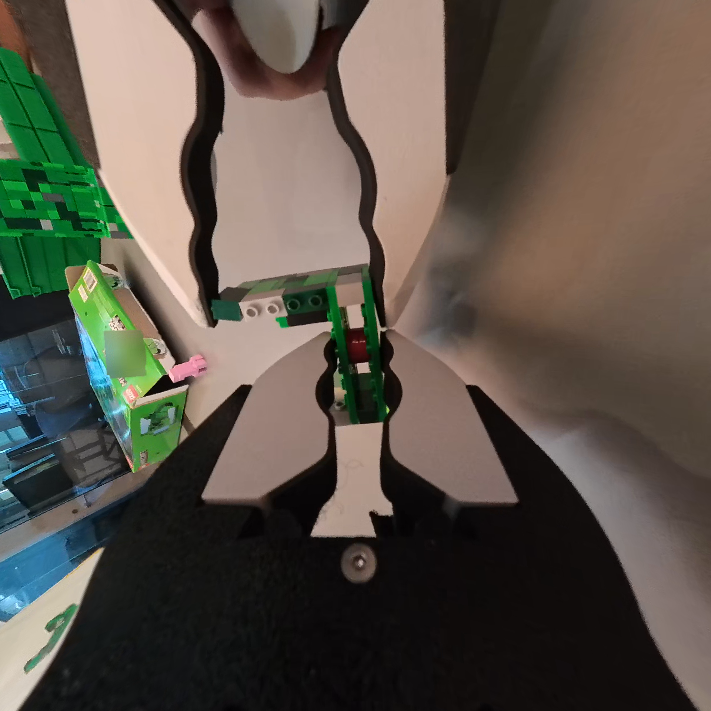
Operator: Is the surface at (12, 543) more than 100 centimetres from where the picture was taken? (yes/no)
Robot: Yes
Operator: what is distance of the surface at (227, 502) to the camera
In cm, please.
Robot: In this image, the depth of the surface at (227, 502) is roughly 6.2 centimetres.
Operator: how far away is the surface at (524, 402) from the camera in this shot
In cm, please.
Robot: The depth of the surface at (524, 402) is 14.3 centimetres.
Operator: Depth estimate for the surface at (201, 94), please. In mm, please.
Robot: Seen from the camera, the surface at (201, 94) lies at a depth of 74 millimetres.
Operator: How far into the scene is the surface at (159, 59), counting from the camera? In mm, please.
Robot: In camera coordinates, the surface at (159, 59) has a depth of 70 millimetres.
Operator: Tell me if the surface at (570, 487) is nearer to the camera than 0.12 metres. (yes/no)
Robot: Yes
